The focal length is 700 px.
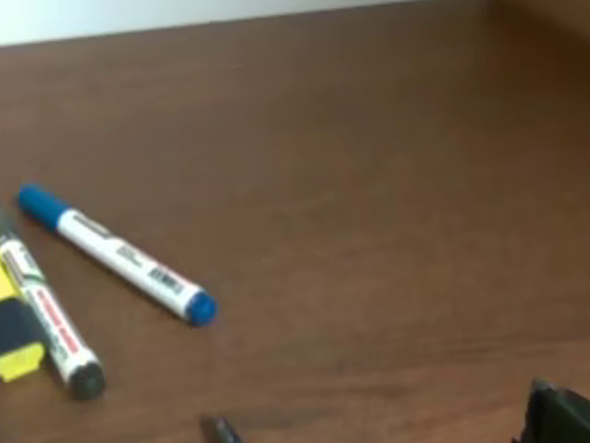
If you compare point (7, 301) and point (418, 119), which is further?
point (418, 119)

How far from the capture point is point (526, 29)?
2.229ft

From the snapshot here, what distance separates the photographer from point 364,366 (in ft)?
1.059

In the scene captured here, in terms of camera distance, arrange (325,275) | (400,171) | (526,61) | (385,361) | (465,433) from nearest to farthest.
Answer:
(465,433), (385,361), (325,275), (400,171), (526,61)

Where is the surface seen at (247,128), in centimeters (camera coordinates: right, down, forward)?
(-3.4, -6.5, 48.5)

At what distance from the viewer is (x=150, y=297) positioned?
13.37 inches

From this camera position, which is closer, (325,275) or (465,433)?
(465,433)

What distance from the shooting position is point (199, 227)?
15.30 inches

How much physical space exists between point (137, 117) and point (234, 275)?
177 millimetres

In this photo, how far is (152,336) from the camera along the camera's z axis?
321 mm

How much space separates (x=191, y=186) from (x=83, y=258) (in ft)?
0.288

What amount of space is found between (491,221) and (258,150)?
0.485 feet

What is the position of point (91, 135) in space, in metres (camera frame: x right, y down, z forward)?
(-0.137, -0.058, 0.457)

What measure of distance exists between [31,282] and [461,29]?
1.619ft

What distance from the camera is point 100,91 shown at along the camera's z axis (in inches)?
19.99

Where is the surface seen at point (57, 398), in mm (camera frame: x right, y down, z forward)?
(-99, 74, 286)

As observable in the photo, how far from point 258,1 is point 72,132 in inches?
10.47

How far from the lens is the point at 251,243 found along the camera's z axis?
1.257 feet

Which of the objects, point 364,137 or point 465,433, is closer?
point 465,433

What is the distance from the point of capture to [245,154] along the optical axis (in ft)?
1.493

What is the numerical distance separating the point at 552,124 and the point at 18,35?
1.396 feet

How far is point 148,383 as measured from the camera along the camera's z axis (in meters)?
0.299

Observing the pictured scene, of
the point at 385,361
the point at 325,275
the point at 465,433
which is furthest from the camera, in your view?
the point at 325,275
